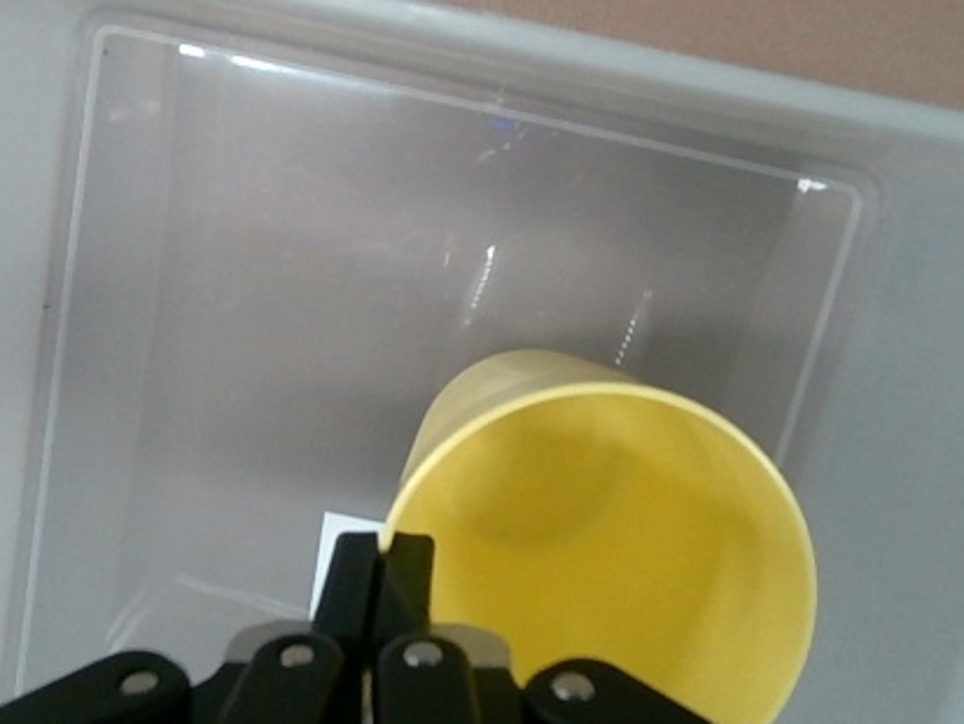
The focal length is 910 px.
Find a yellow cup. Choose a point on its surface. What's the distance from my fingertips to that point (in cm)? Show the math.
Where the fingertips would meet: pixel (382, 620), depth ≈ 16.4 cm
Yellow cup: pixel (615, 533), depth ≈ 22.5 cm
Forward = object depth - fingertip depth = 22.5 - 16.4 = 6.1 cm
Right of the fingertips ≈ 5.4 cm
Down from the fingertips ≈ 0.1 cm
Straight-line distance = √(forward² + right² + down²) = √(6.1² + 5.4² + 0.1²) = 8.1 cm
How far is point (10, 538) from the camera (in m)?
0.28
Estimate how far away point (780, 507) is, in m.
0.15
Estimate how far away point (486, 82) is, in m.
0.24
